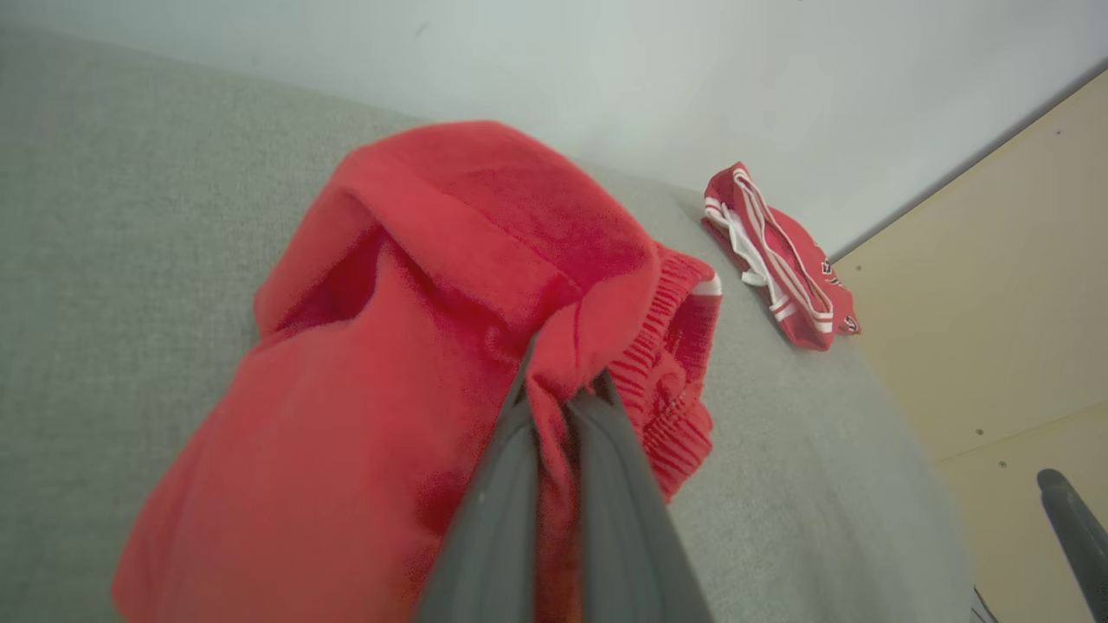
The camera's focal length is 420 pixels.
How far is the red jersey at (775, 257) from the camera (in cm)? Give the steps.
Physical size: about 18.4 cm
Endpoints: (713, 177), (836, 335)
Size in pixels = sqrt((836 - 713)^2 + (335 - 177)^2) = 200 px
Depth = focal length * physical size / size in pixels = 420 * 18.4 / 200 = 38.6 cm
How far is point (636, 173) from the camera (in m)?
0.61
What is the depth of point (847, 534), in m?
0.26
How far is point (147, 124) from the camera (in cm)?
16.3
